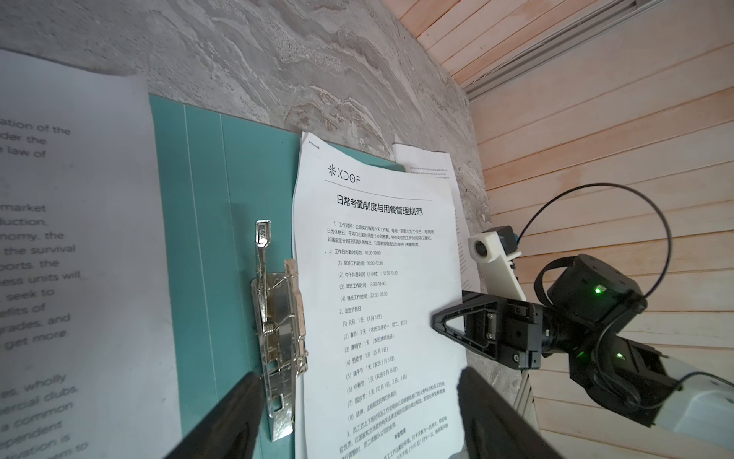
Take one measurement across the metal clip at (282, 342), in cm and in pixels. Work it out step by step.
Physical span ≈ 13.1 cm
Edges: (267, 220), (293, 428)
Span in pixels = √((293 - 267)² + (428 - 220)²) = 210 px
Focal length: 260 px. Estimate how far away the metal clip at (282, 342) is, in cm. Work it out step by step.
Depth = focal length · physical span / span in pixels = 260 · 13.1 / 210 = 16.2 cm
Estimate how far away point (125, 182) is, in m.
0.128
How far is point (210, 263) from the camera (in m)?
0.155
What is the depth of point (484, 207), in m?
0.637
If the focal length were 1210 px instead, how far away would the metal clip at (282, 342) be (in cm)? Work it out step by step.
Depth = focal length · physical span / span in pixels = 1210 · 13.1 / 210 = 75.5 cm
